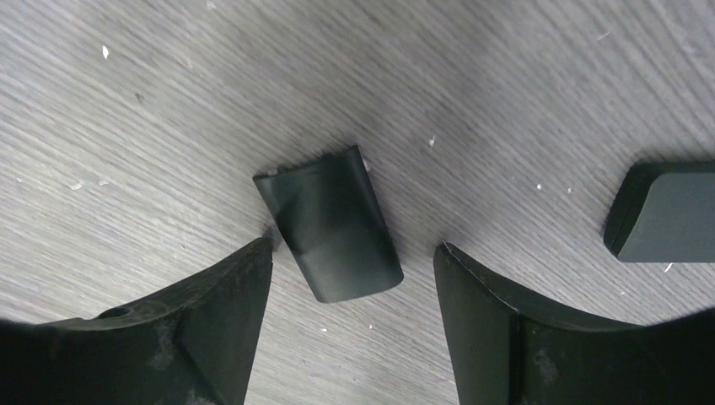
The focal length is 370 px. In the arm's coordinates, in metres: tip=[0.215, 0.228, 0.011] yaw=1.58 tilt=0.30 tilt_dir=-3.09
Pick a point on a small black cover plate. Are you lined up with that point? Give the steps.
Small black cover plate: at (329, 223)
Where the gripper would land: (352, 244)
Error right in the picture ≈ -0.008 m
Error up in the picture ≈ 0.017 m
Picture right, in the arm's axes = (cos(yaw), sin(yaw)) = (cos(1.58), sin(1.58)) = (-0.009, 1.000)
Picture up, in the arm's axes = (-sin(yaw), cos(yaw)) = (-1.000, -0.009)
Move = error right × picture right + error up × picture up = -0.008 × (-0.009, 1.000) + 0.017 × (-1.000, -0.009) = (-0.017, -0.008) m
Target = tip + move = (0.215, 0.228) + (-0.017, -0.008) = (0.198, 0.220) m
Length of the move = √((-0.017)² + (-0.008)²) = 0.019 m
Lined up (within 0.02 m)? 0.019 < 0.02, so yes
